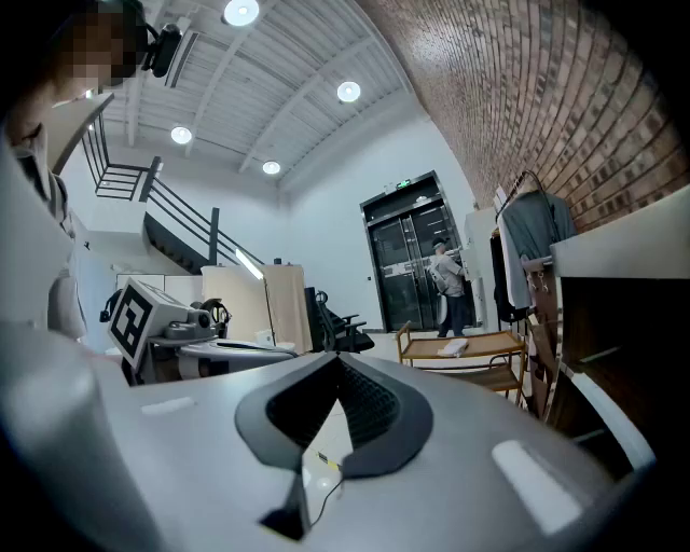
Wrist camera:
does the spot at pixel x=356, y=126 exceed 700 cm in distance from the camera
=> no
